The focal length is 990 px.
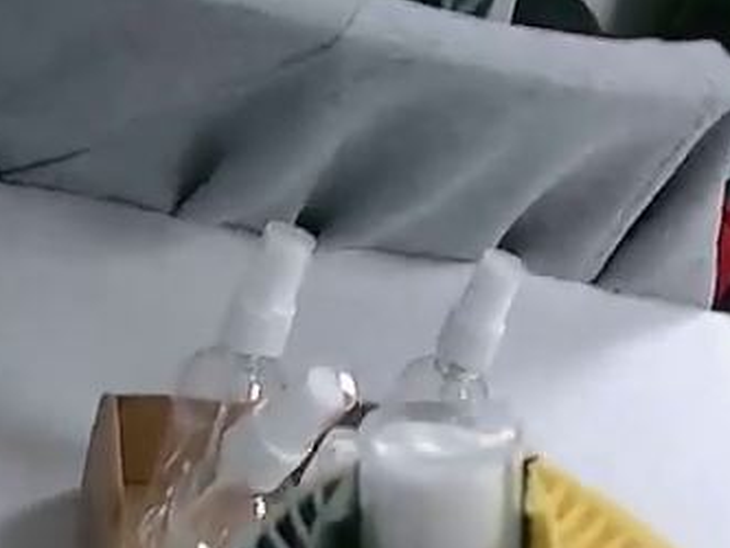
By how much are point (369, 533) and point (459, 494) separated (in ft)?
0.041

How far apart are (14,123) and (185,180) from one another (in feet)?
0.290

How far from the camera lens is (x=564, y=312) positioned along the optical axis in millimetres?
592

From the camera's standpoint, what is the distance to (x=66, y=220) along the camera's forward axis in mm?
551

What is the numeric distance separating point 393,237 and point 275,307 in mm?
231

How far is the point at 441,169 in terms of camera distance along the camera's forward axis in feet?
1.807

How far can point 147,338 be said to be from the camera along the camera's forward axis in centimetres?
49.4

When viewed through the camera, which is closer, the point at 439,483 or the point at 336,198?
the point at 439,483

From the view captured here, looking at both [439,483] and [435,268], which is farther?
[435,268]

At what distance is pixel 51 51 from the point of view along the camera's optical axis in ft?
1.536

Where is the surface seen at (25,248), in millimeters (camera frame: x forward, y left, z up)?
(526, 170, 13)

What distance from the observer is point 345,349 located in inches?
20.41

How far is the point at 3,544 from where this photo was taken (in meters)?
0.389

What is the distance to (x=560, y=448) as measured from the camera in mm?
493

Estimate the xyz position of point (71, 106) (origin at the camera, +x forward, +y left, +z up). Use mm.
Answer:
(498, 140, 81)

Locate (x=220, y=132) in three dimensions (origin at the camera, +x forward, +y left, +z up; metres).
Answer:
(0.517, 0.073, 0.072)

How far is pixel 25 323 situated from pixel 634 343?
335mm

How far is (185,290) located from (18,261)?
80 mm

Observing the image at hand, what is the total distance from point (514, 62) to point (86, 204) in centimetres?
24.7

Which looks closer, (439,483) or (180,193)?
(439,483)

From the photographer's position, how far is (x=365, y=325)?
1.771 ft
